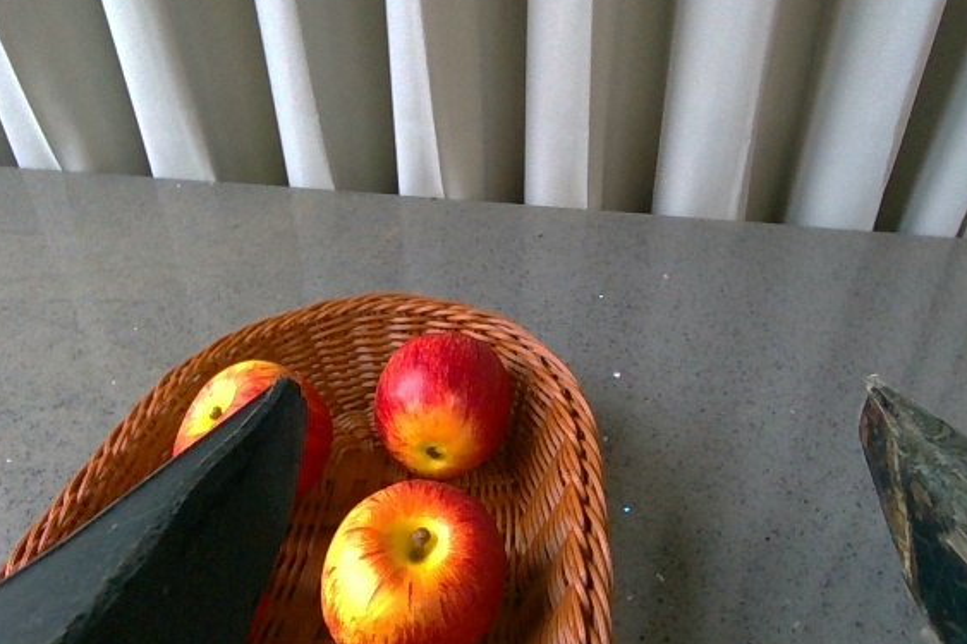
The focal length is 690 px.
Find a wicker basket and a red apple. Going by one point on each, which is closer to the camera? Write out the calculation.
Wicker basket: at (540, 485), depth: about 34.0 cm
Red apple: at (414, 571), depth: about 25.1 cm
Comparison: 25.1 < 34.0
Closer to the camera: red apple
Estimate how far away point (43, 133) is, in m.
0.702
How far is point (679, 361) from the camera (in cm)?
48.3
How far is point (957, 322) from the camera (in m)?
0.529
